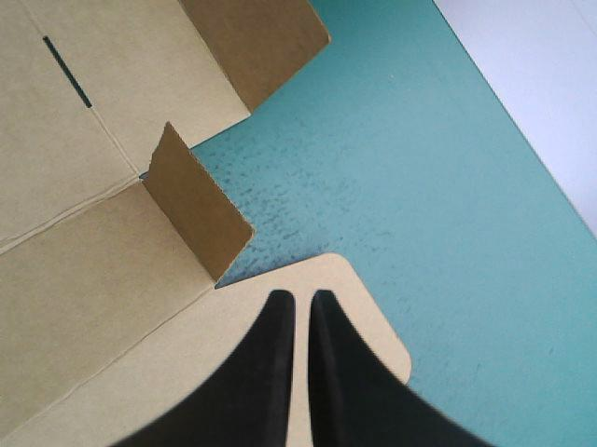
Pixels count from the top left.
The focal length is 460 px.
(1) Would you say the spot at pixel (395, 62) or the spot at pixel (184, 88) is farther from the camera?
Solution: The spot at pixel (395, 62).
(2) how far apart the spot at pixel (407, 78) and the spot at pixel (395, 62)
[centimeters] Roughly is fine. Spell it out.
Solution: Two centimetres.
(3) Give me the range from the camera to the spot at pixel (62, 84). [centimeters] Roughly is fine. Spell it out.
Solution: Thirty-three centimetres.
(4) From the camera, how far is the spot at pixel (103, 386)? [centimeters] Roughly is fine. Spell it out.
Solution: Thirty centimetres.
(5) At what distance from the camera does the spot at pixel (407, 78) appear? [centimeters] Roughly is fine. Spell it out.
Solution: Forty-six centimetres.
